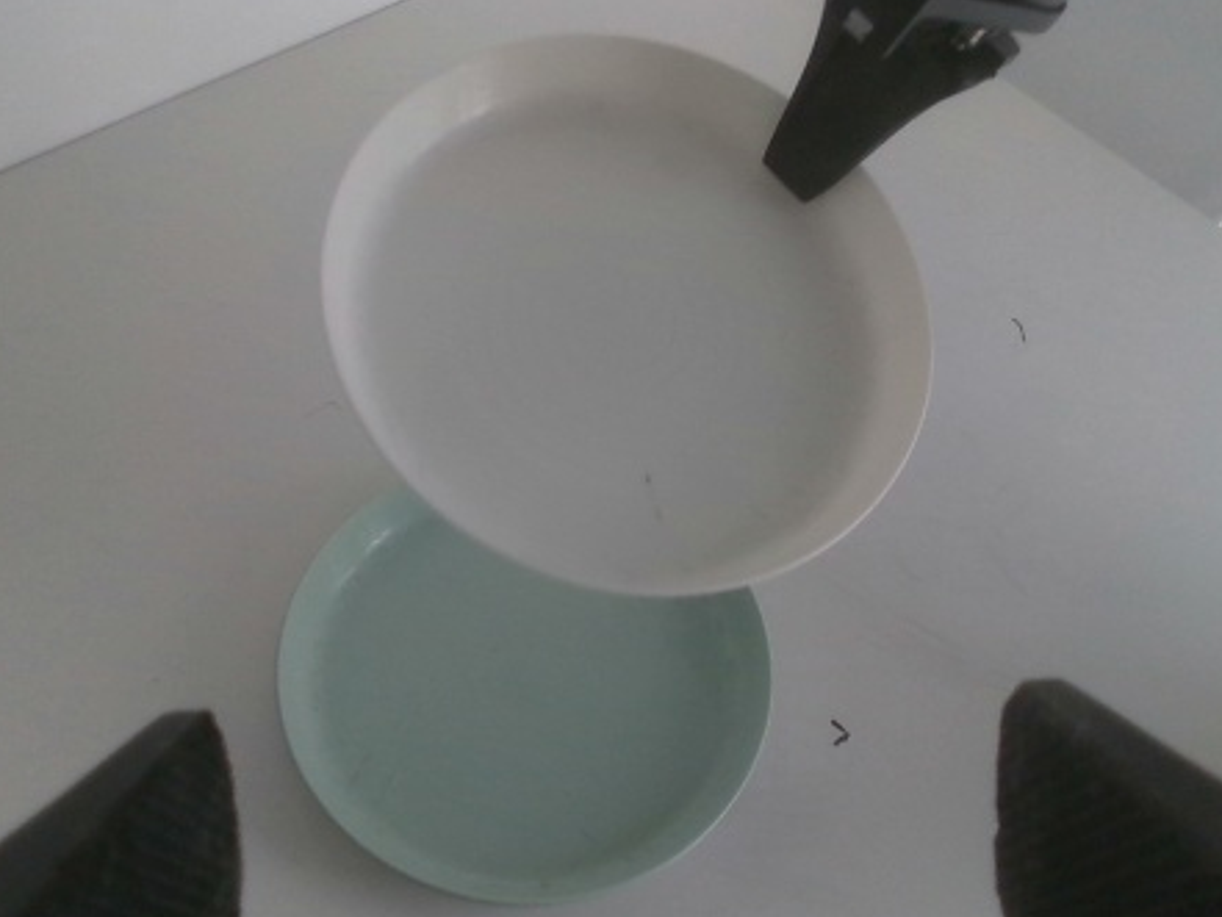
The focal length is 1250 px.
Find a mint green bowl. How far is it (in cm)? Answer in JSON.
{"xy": [525, 716], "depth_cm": 50.4}
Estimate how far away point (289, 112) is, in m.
0.72
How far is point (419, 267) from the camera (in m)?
0.39
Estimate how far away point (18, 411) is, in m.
0.58
